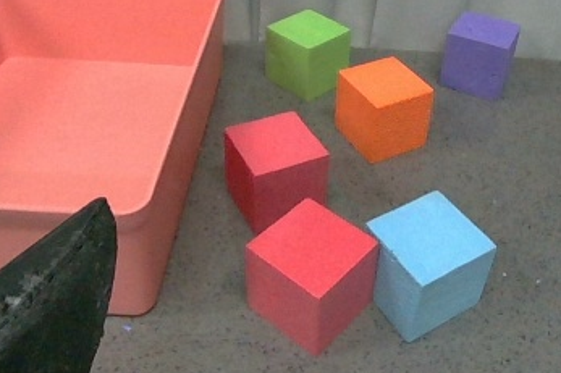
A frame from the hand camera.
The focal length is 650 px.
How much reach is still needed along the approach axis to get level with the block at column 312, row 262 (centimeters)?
21.1 centimeters

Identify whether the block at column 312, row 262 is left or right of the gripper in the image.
left

